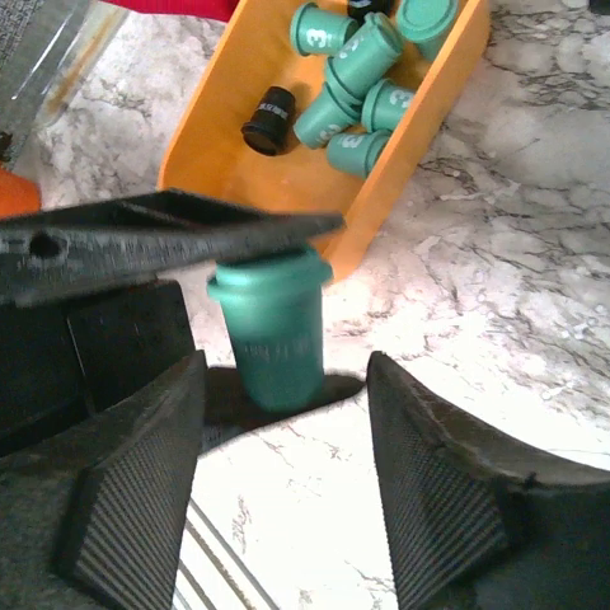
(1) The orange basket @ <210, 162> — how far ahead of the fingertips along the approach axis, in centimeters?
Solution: 25.3
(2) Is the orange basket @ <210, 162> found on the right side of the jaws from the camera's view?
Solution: No.
